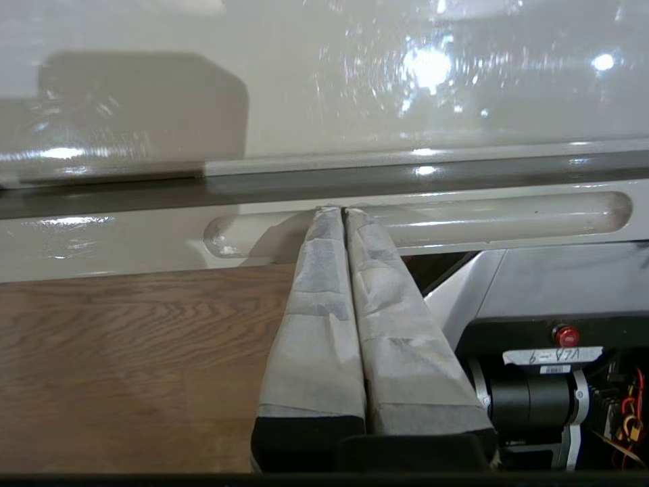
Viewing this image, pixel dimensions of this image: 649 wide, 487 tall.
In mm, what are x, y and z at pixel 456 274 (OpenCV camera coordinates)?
(153, 37, 520)

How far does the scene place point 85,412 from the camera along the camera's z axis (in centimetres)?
80.6

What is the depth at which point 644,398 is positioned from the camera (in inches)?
24.89

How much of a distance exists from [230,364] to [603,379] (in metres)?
0.604

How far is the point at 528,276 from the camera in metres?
0.523

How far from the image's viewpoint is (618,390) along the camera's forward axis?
0.658 m

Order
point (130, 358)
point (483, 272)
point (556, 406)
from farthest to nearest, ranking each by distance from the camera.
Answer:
point (130, 358) > point (556, 406) > point (483, 272)

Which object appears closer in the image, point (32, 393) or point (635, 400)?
point (635, 400)

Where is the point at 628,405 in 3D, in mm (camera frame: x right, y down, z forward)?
(439, 235, 650)

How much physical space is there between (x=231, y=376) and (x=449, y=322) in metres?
0.451

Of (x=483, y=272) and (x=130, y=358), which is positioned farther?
(x=130, y=358)

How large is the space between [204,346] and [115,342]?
15.9cm

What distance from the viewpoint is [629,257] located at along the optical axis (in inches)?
20.75

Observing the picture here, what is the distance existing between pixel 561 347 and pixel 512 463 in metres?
0.215

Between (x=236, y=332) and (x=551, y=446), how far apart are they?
0.527m

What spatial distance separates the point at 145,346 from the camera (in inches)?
30.64

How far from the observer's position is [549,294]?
533 millimetres

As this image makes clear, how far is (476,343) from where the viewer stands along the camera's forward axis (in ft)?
1.801

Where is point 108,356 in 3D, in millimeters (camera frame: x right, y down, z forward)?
(-396, 206, 778)

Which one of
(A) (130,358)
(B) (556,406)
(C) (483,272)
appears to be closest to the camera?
(C) (483,272)

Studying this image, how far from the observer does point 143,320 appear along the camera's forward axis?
76.4cm

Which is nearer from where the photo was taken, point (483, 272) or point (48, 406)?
point (483, 272)

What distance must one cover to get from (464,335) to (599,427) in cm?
32.9
